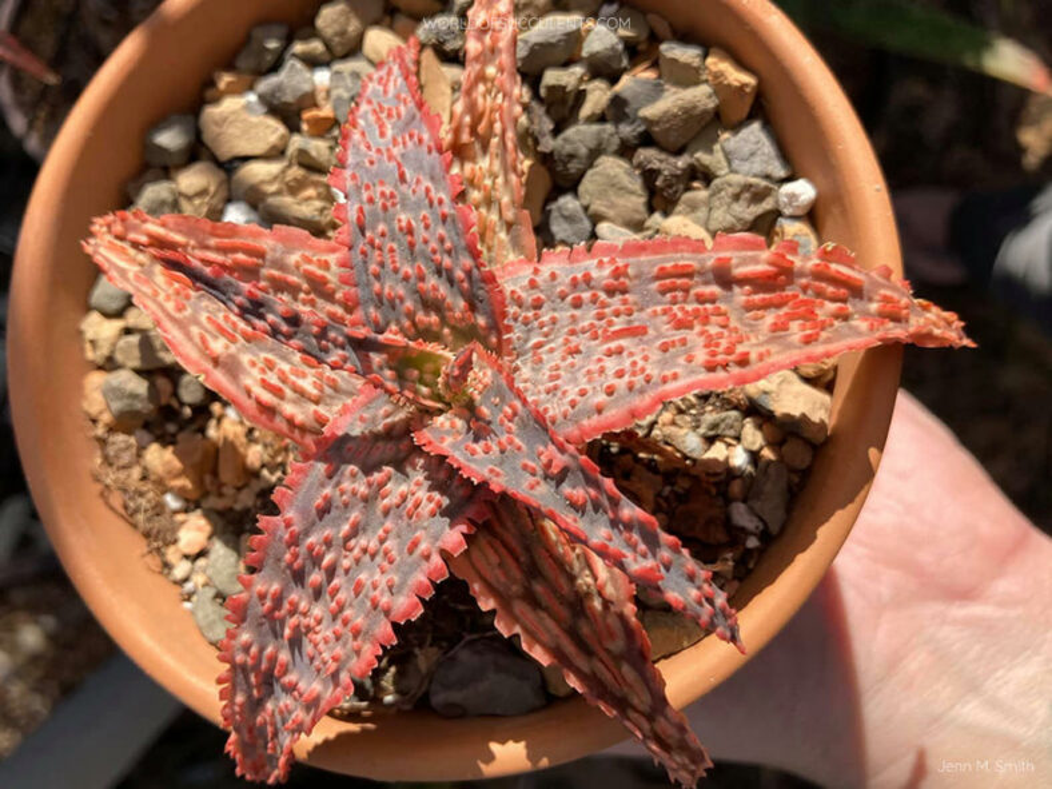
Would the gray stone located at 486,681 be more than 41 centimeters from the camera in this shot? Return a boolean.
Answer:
false
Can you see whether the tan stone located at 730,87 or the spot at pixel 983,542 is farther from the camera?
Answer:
the spot at pixel 983,542
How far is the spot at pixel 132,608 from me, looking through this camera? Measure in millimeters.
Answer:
~175 millimeters
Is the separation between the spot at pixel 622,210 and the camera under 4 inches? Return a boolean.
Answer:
false
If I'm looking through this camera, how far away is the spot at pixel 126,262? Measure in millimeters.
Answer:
~157 millimeters
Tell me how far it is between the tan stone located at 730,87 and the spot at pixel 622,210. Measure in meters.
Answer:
~0.021 meters
